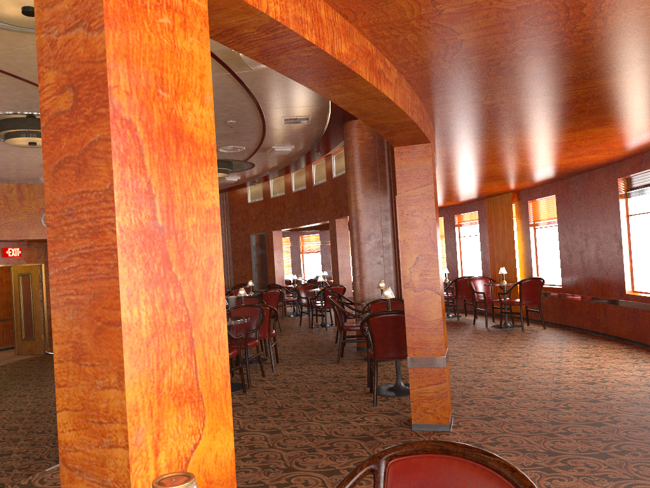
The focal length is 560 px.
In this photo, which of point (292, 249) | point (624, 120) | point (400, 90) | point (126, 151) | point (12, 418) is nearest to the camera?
point (126, 151)

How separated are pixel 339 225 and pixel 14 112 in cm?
599

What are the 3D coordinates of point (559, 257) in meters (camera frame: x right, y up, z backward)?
(3.69, -0.08, -8.85)

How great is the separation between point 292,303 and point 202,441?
41.1ft

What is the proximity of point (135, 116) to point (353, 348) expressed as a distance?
691 cm

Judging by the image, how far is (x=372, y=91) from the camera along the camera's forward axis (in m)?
2.69

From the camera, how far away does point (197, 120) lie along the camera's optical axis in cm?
148

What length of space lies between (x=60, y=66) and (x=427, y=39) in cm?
176

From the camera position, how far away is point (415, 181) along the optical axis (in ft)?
13.3

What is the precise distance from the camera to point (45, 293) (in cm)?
1227

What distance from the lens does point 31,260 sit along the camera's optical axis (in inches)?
473

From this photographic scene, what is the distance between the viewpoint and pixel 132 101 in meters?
1.30

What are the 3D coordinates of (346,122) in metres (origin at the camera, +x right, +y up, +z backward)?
(0.30, 1.78, -7.76)

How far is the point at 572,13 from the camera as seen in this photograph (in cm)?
241

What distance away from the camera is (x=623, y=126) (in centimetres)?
485

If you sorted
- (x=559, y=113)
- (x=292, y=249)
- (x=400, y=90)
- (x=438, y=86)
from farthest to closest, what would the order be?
(x=292, y=249), (x=559, y=113), (x=438, y=86), (x=400, y=90)

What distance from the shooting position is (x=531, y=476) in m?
3.11

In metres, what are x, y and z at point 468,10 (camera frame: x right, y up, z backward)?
(0.59, 0.99, -2.31)

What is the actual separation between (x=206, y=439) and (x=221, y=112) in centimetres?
615

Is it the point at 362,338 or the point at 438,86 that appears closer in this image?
the point at 438,86

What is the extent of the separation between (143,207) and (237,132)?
7133 millimetres

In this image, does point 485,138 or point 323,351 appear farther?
point 323,351

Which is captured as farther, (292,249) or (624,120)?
(292,249)
